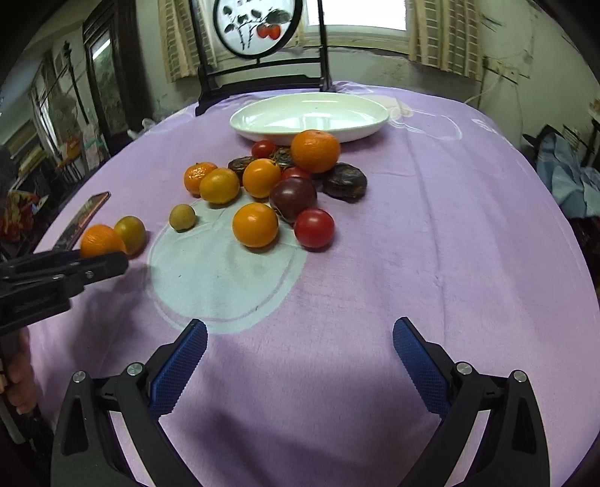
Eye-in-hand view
width across the red tomato at pixel (313, 227): 3 cm.
camera-nearest of the smooth orange fruit at pixel (255, 224) and the black framed ornament stand at pixel (211, 93): The smooth orange fruit.
closer to viewer the red tomato at pixel (313, 227) vs the white oval plate: The red tomato.
